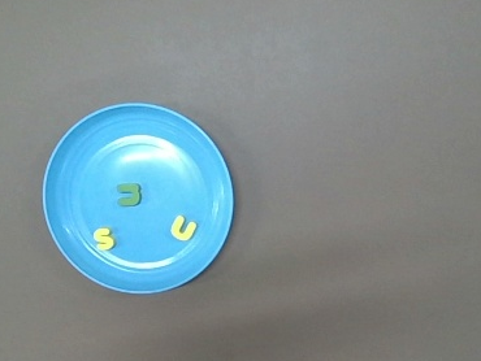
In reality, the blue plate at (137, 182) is 7.8 in wide.
